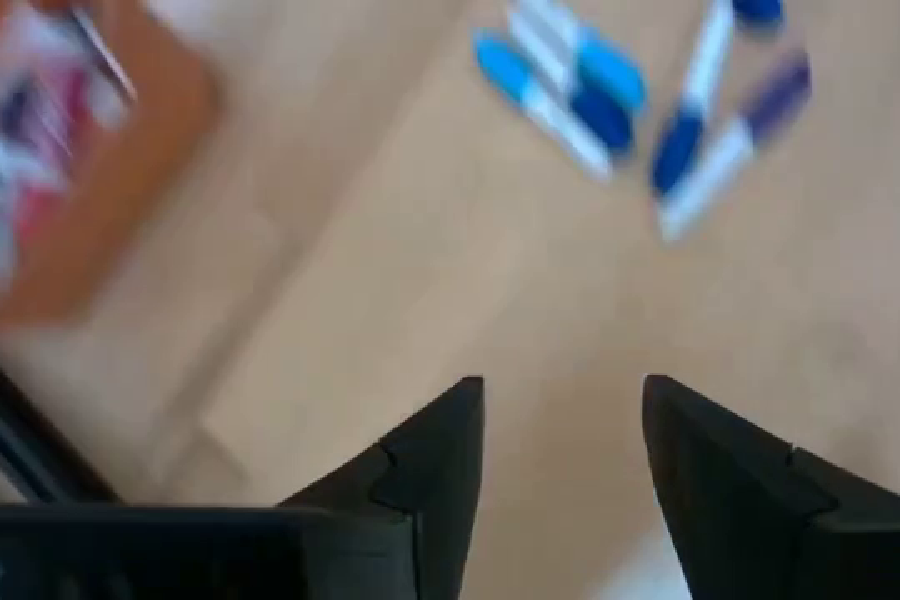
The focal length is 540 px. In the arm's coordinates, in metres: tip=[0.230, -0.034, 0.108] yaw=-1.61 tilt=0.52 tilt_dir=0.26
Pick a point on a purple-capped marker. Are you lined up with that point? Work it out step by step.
Purple-capped marker: at (772, 107)
Where the gripper would land: (571, 391)
Offset right in the picture: about 0.085 m
Offset up in the picture: about 0.115 m
Picture right, in the arm's axes = (cos(yaw), sin(yaw)) = (cos(-1.61), sin(-1.61)) = (-0.039, -0.999)
Picture up, in the arm's axes = (-sin(yaw), cos(yaw)) = (0.999, -0.039)
Move = offset right * picture right + offset up * picture up = 0.085 * (-0.039, -0.999) + 0.115 * (0.999, -0.039) = (0.112, -0.089) m
Goal = tip + move = (0.230, -0.034) + (0.112, -0.089) = (0.342, -0.123) m
Length of the move = sqrt(0.112^2 + (-0.089)^2) = 0.143 m
Lined up (within 0.02 m)? 0.143 >= 0.02, so no
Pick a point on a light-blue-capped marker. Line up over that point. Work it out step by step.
Light-blue-capped marker: at (505, 69)
Where the gripper would land: (571, 391)
Offset right in the picture: about -0.026 m
Offset up in the picture: about 0.141 m
Picture right, in the arm's axes = (cos(yaw), sin(yaw)) = (cos(-1.61), sin(-1.61)) = (-0.039, -0.999)
Picture up, in the arm's axes = (-sin(yaw), cos(yaw)) = (0.999, -0.039)
Move = offset right * picture right + offset up * picture up = -0.026 * (-0.039, -0.999) + 0.141 * (0.999, -0.039) = (0.142, 0.020) m
Goal = tip + move = (0.230, -0.034) + (0.142, 0.020) = (0.372, -0.014) m
Length of the move = sqrt(0.142^2 + 0.020^2) = 0.143 m
Lined up to begin with (within 0.02 m)? 0.143 >= 0.02, so no
